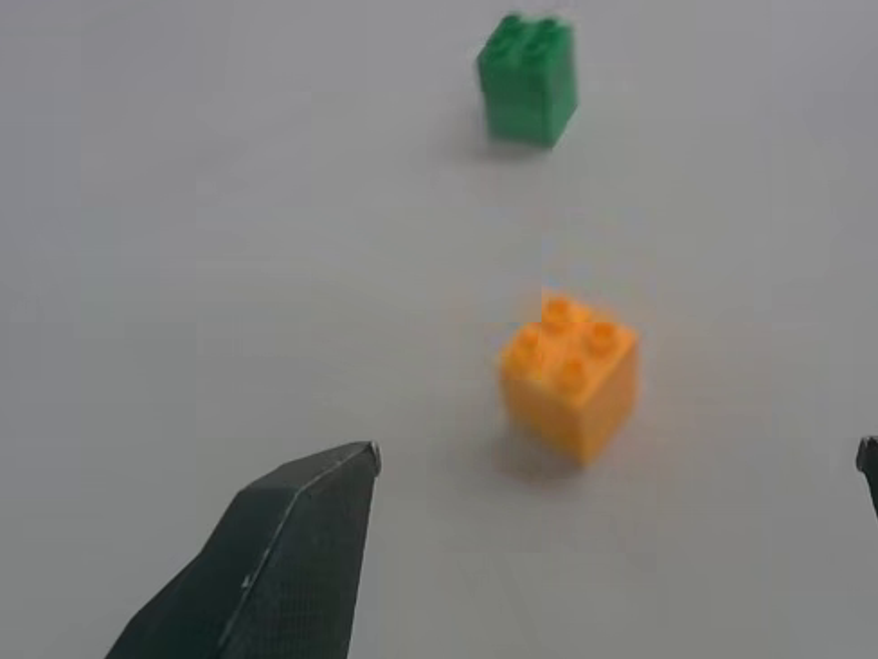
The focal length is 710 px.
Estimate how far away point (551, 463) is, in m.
0.217
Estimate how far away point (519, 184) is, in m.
0.281
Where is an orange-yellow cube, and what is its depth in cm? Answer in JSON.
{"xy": [571, 375], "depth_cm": 18.8}
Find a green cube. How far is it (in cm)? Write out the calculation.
Pixel: (529, 78)
Opposite edges: (527, 17), (527, 144)
Size in pixels = 144 - 17 = 127 px
True size ≈ 4.8 cm
Depth = focal length × true size / size in pixels = 710 × 4.8 / 127 = 26.8 cm
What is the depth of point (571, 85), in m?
0.289
